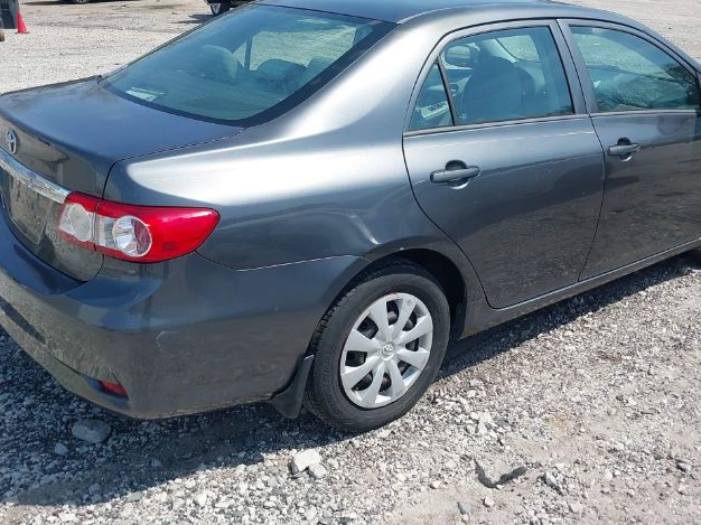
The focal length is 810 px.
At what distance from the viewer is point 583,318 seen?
4.43 meters

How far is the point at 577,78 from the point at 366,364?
1773mm

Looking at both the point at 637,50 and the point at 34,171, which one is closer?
the point at 34,171

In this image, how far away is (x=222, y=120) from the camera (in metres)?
3.07

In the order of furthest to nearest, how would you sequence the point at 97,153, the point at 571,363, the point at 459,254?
the point at 571,363, the point at 459,254, the point at 97,153

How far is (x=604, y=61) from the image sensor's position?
13.1 feet

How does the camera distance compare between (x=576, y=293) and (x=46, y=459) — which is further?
(x=576, y=293)

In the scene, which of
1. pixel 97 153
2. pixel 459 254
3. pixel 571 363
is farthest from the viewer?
pixel 571 363

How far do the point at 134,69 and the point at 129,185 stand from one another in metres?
1.35

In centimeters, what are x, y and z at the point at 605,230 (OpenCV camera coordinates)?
(127, -16, 396)

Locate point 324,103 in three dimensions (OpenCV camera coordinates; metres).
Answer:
(-0.10, -0.60, 3.05)

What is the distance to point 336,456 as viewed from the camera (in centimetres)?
326

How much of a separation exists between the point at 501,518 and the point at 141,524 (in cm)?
127

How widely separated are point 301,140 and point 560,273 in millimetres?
1603

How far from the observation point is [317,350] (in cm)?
304

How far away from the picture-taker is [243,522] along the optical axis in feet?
9.52

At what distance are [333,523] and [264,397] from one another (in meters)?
0.51

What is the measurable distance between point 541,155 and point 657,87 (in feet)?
3.74

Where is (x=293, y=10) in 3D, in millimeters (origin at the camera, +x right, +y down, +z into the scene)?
(-268, -1196, 3808)

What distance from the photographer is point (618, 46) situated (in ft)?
13.5

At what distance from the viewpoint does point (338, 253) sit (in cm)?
294

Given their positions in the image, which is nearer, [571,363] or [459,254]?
[459,254]

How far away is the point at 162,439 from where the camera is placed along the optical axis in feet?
11.0
